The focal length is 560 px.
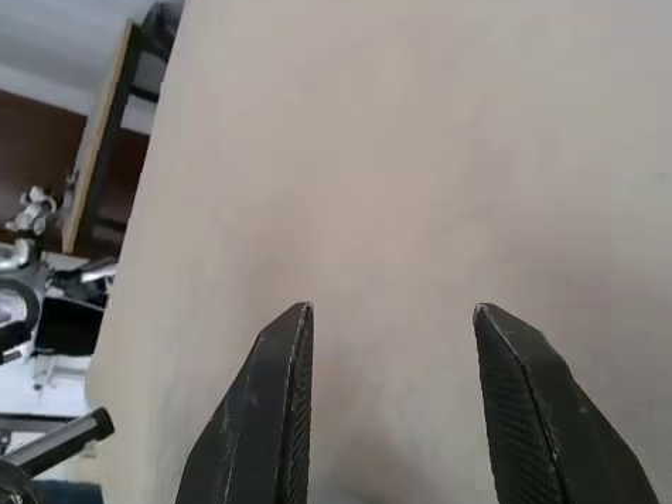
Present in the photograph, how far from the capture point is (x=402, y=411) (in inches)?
7.06

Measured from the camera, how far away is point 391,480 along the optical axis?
17.4 centimetres

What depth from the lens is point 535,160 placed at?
6.34 inches

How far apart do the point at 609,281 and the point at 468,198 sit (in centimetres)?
5.9

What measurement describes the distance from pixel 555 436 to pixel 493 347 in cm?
2.3

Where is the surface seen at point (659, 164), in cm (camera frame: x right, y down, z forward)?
(7.5, -2.0, 12.8)

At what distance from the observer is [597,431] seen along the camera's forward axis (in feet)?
0.232

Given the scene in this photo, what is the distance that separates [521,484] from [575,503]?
0.015 metres

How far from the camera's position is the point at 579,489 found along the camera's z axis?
6.4 cm

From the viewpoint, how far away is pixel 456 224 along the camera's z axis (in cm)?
18.3

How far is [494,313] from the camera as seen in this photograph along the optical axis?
0.095m

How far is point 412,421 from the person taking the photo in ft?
0.572

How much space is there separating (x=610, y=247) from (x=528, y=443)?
0.076 m

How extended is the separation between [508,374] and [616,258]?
65 millimetres

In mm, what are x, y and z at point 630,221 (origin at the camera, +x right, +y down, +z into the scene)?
(69, -7, 131)

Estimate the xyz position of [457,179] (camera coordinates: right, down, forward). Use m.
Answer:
(0.041, -0.025, 0.188)

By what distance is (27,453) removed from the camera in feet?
0.727
